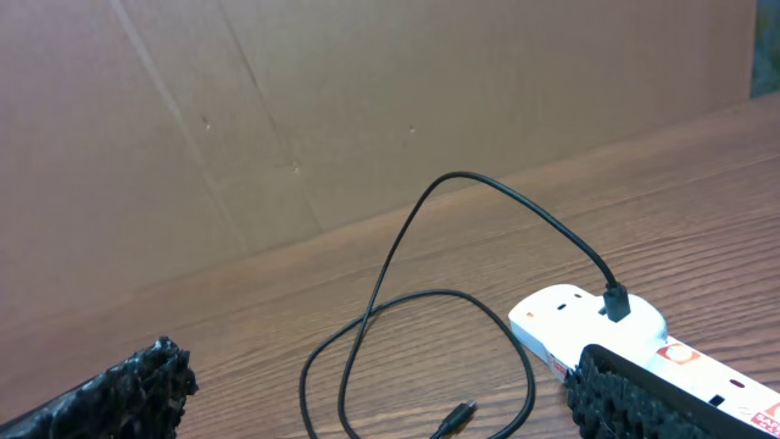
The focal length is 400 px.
Prompt: Where does the white power strip at pixel (558, 318) sit, left or right, with respect to the gripper?
[a] left [b] right
Response: [b] right

Prompt: How far ahead of your fingertips is the white power strip at pixel (558, 318), counting only the way the gripper faces?
[a] 16.2 cm [b] 10.0 cm
Response: [a] 16.2 cm

